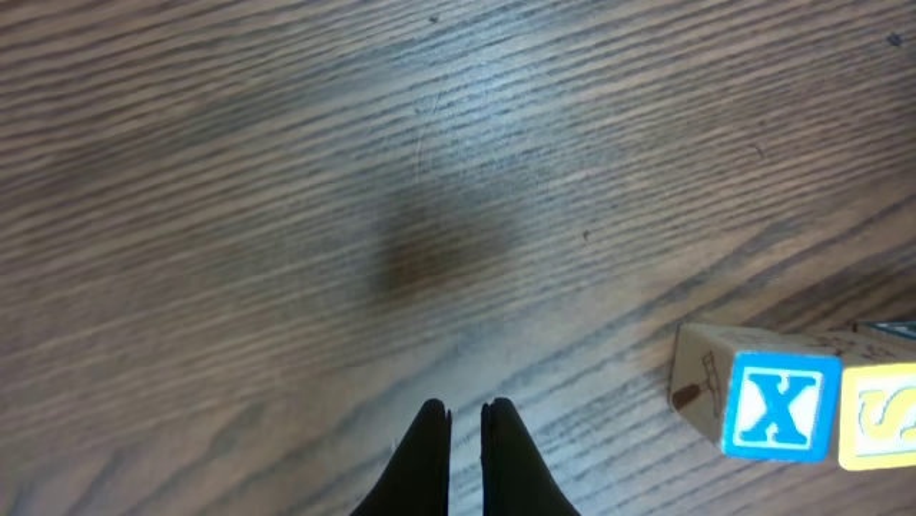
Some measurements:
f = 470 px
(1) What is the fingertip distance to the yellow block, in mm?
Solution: 118 mm
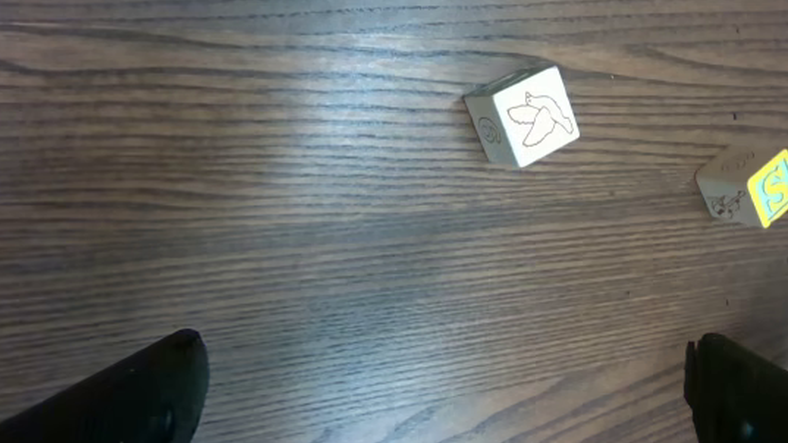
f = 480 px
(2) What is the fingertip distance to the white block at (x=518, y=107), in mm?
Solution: 108 mm
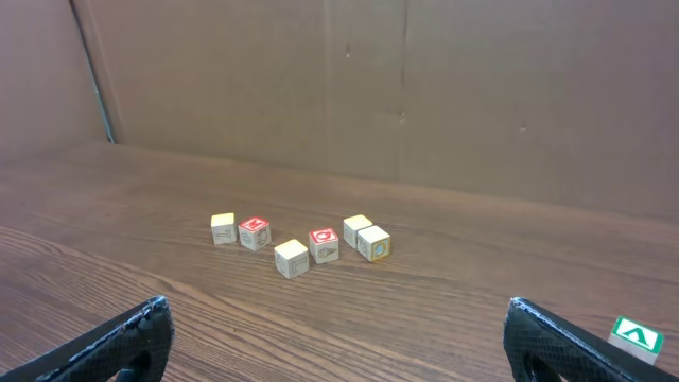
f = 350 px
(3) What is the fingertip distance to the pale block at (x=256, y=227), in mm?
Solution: 372 mm
